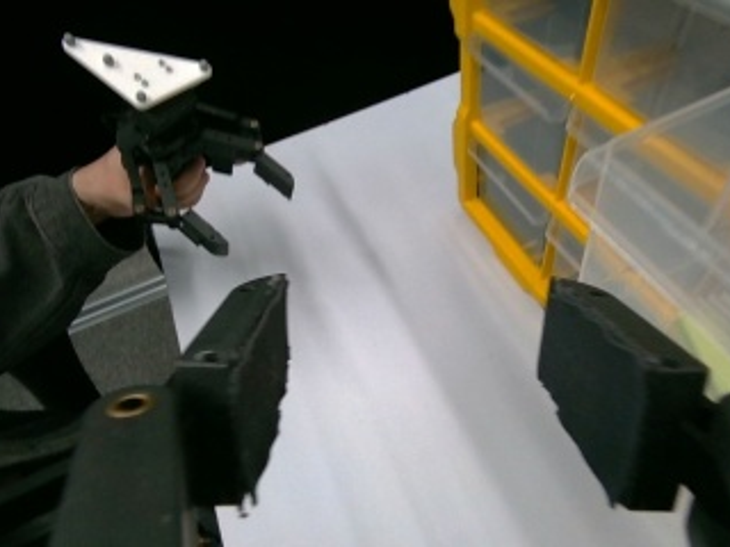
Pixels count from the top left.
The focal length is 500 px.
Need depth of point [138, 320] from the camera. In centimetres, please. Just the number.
134.5

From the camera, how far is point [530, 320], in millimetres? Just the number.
446

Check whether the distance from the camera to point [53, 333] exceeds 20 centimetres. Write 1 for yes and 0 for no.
1

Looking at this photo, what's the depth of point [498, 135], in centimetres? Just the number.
41.8

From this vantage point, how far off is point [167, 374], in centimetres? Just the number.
122.6

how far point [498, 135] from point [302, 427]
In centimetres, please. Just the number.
29.8

